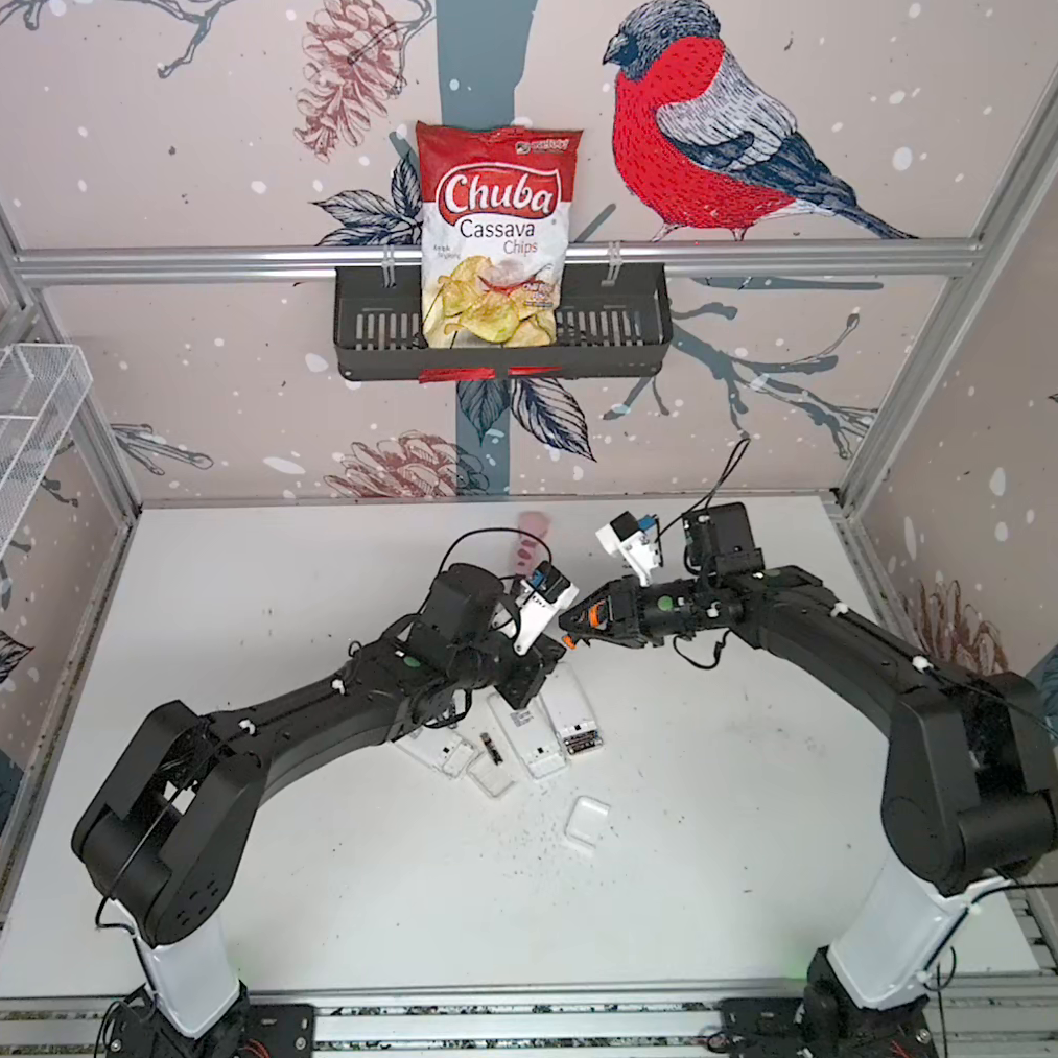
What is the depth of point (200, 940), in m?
0.560
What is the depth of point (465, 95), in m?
0.842
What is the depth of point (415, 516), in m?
1.265
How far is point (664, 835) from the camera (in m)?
0.894
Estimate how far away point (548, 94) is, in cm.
84.2
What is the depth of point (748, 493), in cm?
127.9
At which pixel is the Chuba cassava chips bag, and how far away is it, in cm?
(495, 206), 84.1 cm
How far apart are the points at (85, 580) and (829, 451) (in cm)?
119.7
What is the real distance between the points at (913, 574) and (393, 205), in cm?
90.0
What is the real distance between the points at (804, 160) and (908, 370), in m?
0.362
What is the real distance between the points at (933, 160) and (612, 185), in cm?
36.8
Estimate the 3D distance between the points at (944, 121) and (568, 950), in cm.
101.4
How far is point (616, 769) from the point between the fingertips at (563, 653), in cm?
18.3
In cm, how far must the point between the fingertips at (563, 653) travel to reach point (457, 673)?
18.5
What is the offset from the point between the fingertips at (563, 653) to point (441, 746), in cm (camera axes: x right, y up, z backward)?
-14.0, -12.5, -8.2
